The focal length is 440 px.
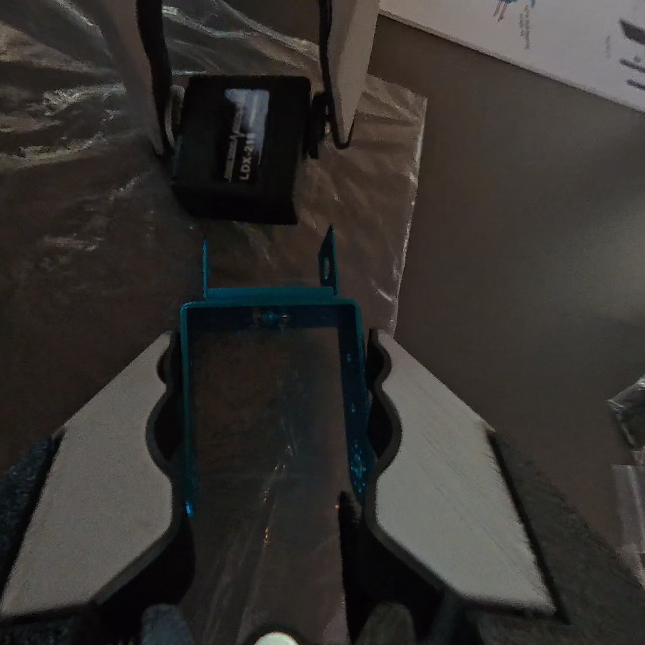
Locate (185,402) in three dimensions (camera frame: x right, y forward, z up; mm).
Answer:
(-42, 125, -24)

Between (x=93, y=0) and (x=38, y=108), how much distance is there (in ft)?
0.130

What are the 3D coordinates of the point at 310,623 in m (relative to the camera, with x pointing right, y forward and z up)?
(-0.005, 0.146, -0.109)

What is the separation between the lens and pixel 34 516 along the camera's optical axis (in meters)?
0.065

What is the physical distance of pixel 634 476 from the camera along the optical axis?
224mm

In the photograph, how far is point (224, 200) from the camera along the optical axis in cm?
14.5

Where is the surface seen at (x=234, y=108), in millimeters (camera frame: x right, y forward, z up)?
(-30, 147, 66)

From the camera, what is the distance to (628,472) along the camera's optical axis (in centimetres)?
22.4

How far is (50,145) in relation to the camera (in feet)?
0.490

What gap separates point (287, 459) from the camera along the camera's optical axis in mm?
157

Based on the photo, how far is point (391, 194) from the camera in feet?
0.671

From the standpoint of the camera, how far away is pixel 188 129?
5.78 inches

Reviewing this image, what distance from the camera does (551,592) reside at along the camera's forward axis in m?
0.061
